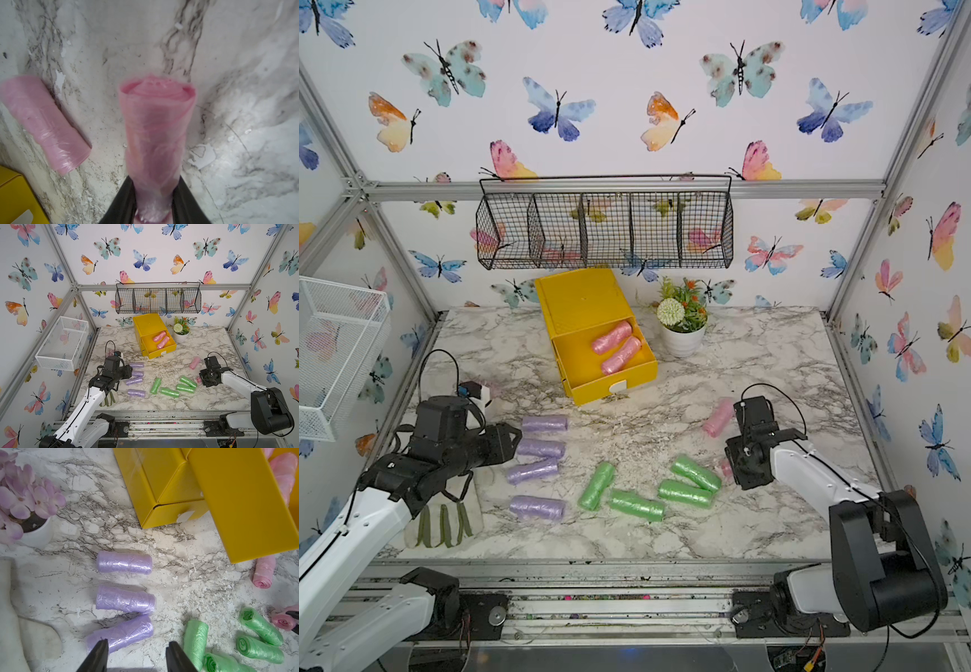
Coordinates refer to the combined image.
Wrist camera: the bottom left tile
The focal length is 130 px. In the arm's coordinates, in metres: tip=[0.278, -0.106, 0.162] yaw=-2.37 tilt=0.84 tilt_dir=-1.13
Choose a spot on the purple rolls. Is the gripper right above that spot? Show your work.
Purple rolls: pixel (123, 601)
Going straight down, the gripper lands at: (108, 630)
Gap right in the picture ≈ 0.020 m
Gap up in the picture ≈ 0.039 m
Picture right, in the arm's axes = (cos(yaw), sin(yaw)) = (cos(-2.37), sin(-2.37)) = (-0.717, -0.697)
Picture up, in the arm's axes = (-sin(yaw), cos(yaw)) = (0.697, -0.717)
Move = gap right · picture right + gap up · picture up = 0.020 · (-0.717, -0.697) + 0.039 · (0.697, -0.717) = (0.013, -0.042) m
Target = tip + move = (0.278, -0.106) + (0.013, -0.042) = (0.291, -0.148) m
Distance to move = √(0.013² + (-0.042)²) = 0.044 m
Lined up (within 0.02 m)? 0.044 ≥ 0.02, so no
